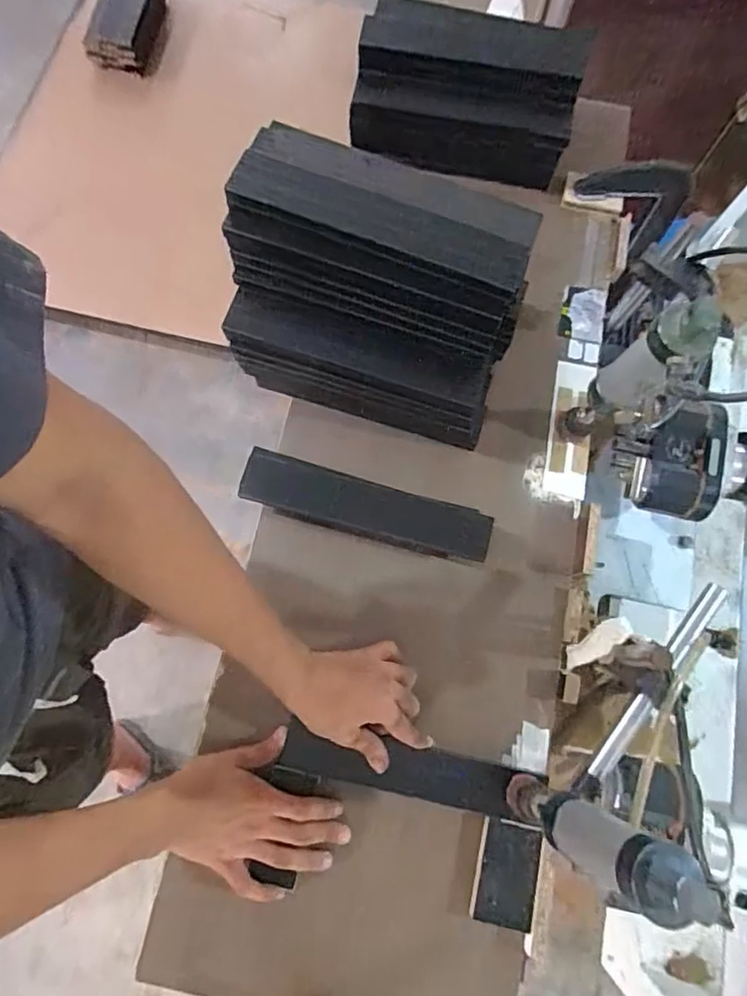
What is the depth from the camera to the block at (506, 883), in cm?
58.8
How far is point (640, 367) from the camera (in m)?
0.532
